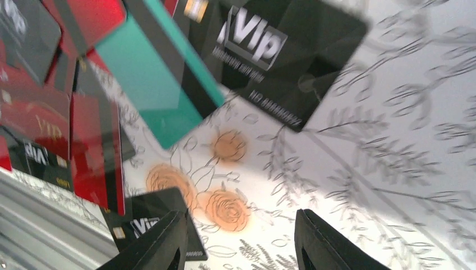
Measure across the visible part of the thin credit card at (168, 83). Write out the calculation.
Actual span ≈ 7.0 cm
Edges: (126, 22), (196, 125)
Span in the image = √((196 − 126)² + (125 − 22)²) = 125 px
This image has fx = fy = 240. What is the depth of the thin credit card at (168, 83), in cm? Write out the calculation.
Distance from the camera = focal length × actual span ÷ span in the image = 240 × 7.0 ÷ 125 = 13.4 cm
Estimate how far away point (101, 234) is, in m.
0.197
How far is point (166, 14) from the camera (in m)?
0.124
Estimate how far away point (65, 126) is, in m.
0.176
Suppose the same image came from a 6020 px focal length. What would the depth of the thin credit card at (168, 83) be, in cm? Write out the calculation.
Distance from the camera = focal length × actual span ÷ span in the image = 6020 × 7.0 ÷ 125 = 337.1 cm
